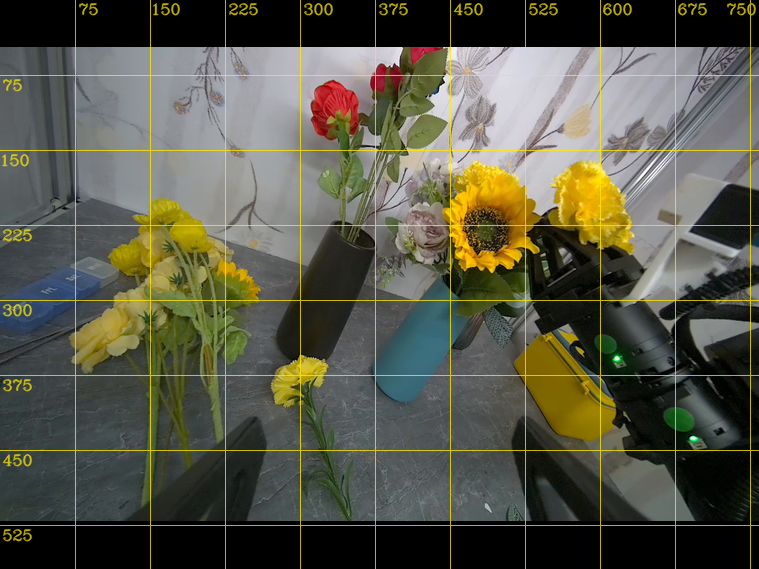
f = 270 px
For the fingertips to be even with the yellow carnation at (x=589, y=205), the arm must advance 16.4 cm.
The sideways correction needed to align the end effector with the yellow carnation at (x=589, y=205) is 17.2 cm to the right.
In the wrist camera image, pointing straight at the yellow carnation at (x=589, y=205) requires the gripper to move up.
